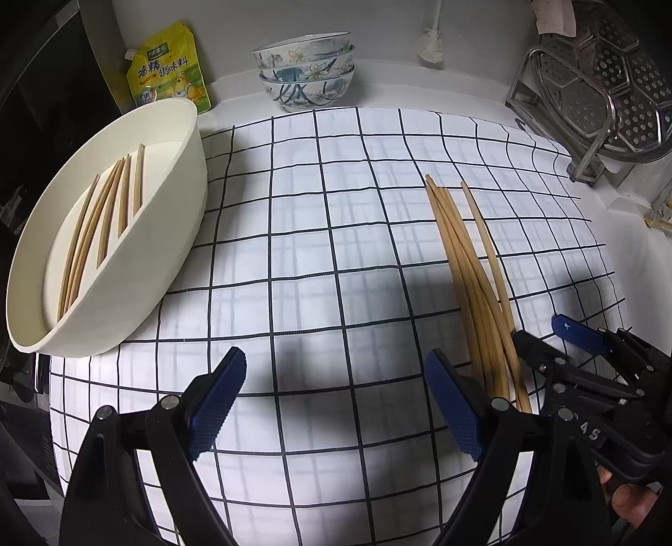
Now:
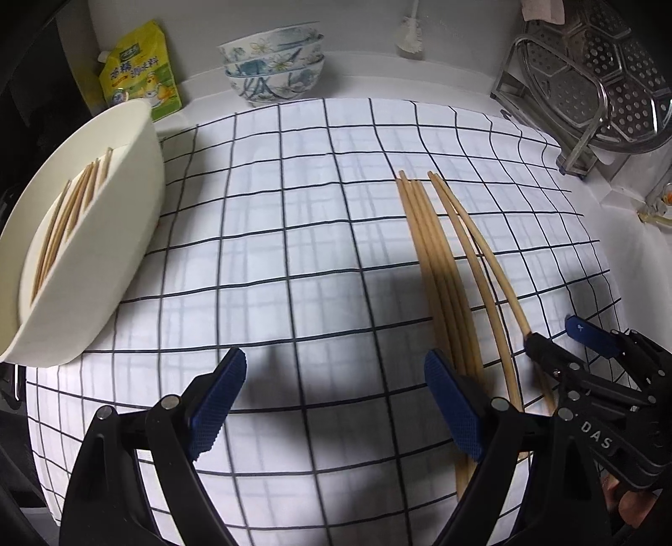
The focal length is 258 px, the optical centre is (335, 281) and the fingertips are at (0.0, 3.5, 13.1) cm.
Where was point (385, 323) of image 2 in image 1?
[421, 313]
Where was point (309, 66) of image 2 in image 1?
[342, 76]
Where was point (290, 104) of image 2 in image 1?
[325, 111]
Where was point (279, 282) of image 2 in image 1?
[328, 276]
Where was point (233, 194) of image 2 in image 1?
[278, 194]
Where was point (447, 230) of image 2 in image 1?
[471, 233]
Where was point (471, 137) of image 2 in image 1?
[489, 147]
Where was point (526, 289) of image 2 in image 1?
[538, 286]
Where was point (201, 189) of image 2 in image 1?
[244, 188]
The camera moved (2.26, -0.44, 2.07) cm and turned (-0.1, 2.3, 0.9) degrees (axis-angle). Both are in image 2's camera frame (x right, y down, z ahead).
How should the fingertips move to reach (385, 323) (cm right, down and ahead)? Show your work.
In image 1: (421, 313)
Lens distortion: too large to triangulate
Depth ≈ 15.0 cm
Right of the camera = (x - centre x) × depth / focal length = (385 - 335) × 15.0 / 258 = 2.9 cm
Down from the camera = (y - centre y) × depth / focal length = (323 - 281) × 15.0 / 258 = 2.4 cm
From the fingertips = (right, down, depth) - fingertips = (2.9, 2.4, 15.0) - (0.0, 3.5, 13.1) = (2.9, -1.1, 1.9) cm
Is that point where the fingertips would close? no
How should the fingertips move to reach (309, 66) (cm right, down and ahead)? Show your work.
In image 1: (342, 76)
Lens distortion: too large to triangulate
Depth ≈ 19.9 cm
Right of the camera ≈ -2.8 cm
Down from the camera ≈ -22.4 cm
From the fingertips = (right, down, depth) - fingertips = (-2.8, -22.4, 19.9) - (0.0, 3.5, 13.1) = (-2.8, -25.9, 6.8) cm
Is that point where the fingertips would close? no
